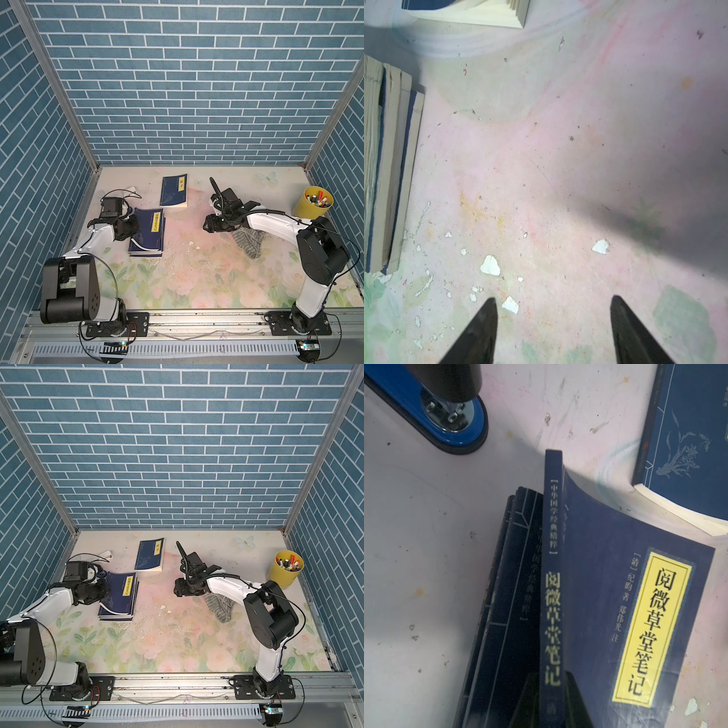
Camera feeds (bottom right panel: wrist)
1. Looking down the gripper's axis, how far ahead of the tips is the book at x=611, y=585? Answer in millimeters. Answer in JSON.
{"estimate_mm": 37}
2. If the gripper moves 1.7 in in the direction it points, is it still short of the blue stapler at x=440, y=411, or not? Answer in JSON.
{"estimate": true}
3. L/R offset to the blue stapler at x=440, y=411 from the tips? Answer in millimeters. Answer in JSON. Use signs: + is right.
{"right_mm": -62}
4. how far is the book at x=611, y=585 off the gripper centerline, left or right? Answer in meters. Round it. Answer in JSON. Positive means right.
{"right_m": 0.04}
